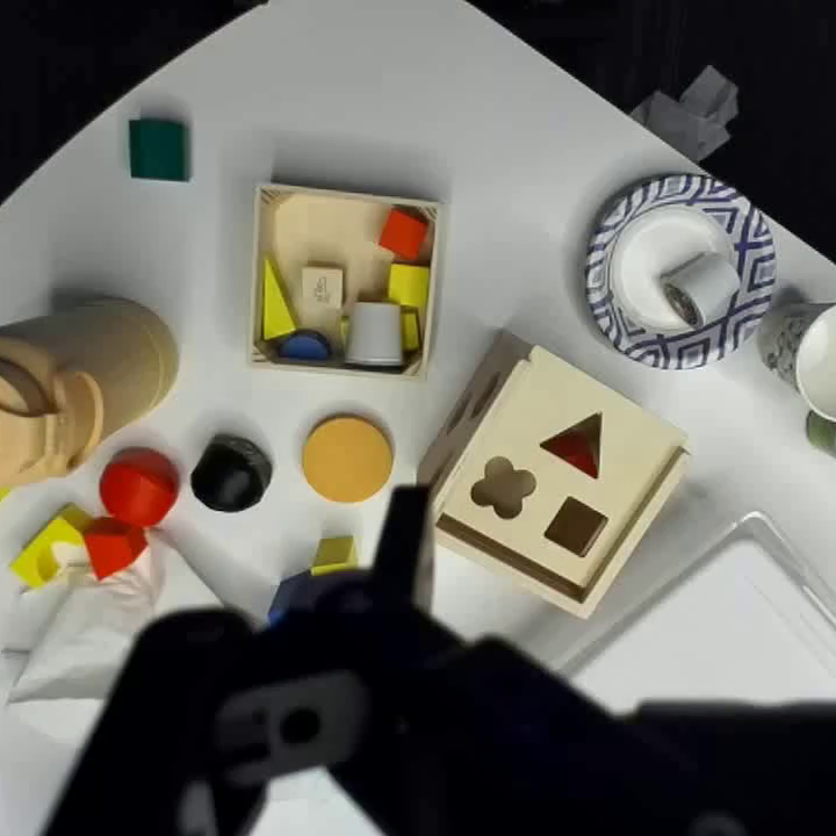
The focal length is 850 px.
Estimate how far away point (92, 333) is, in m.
0.549
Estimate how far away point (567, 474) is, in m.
0.596
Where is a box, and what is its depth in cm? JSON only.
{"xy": [739, 626], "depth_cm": 64.8}
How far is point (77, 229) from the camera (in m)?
0.650
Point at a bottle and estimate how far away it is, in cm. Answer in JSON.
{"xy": [122, 361], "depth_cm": 55.6}
